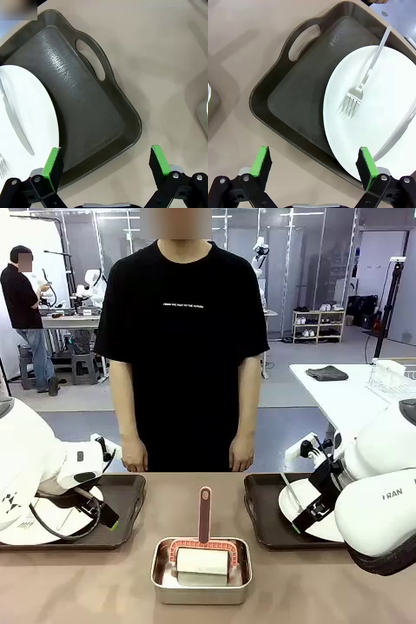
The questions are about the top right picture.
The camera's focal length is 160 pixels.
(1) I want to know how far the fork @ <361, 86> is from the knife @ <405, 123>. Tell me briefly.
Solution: Looks like 11.6 centimetres.
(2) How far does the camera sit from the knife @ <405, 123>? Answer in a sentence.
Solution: The camera is 26.5 centimetres from the knife @ <405, 123>.
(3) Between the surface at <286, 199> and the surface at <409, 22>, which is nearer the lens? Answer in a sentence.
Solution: The surface at <286, 199> is closer.
